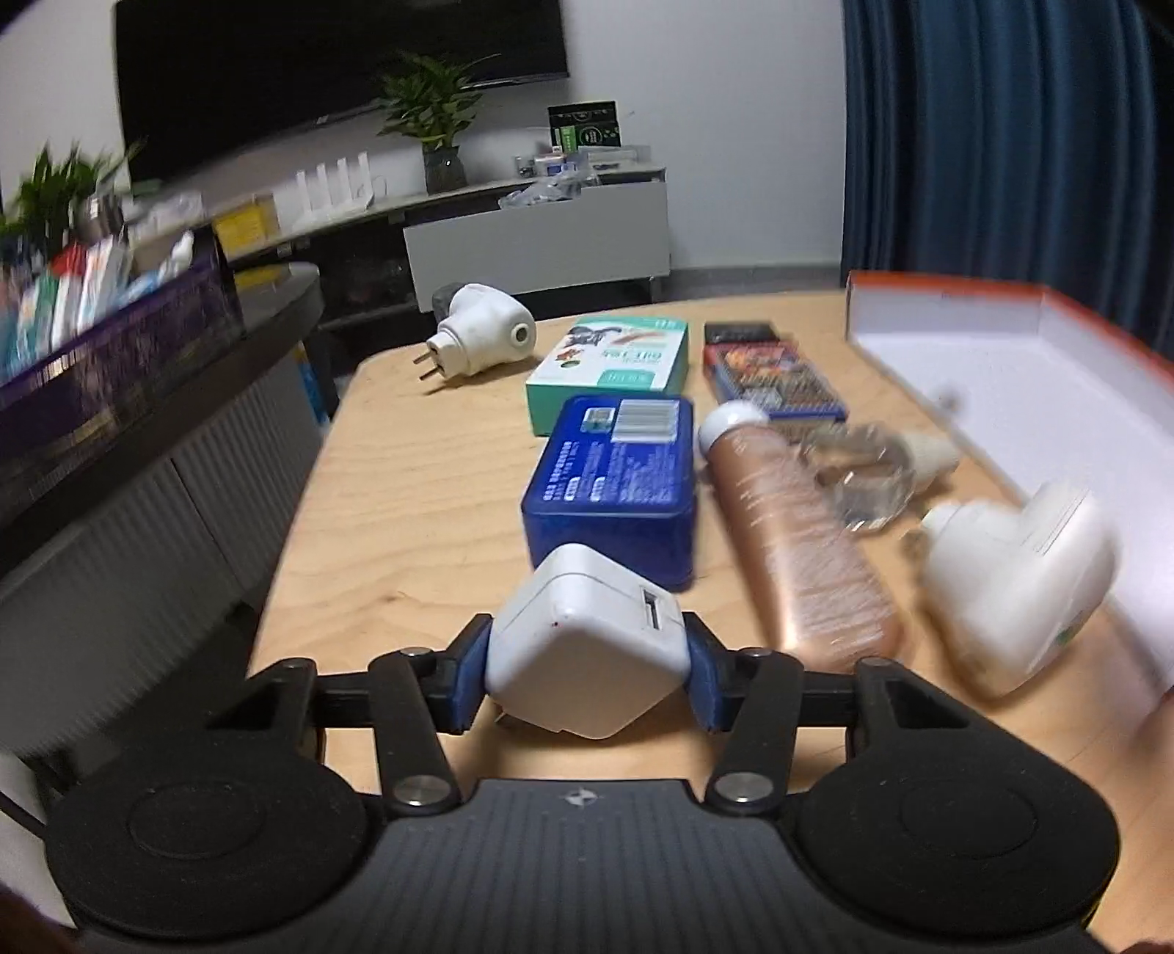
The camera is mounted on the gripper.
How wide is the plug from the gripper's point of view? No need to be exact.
7 cm
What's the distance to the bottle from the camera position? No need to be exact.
17 cm
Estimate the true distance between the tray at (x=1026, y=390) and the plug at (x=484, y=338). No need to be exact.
37 cm
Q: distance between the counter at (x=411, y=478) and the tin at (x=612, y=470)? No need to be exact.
12 cm
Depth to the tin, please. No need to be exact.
19 cm
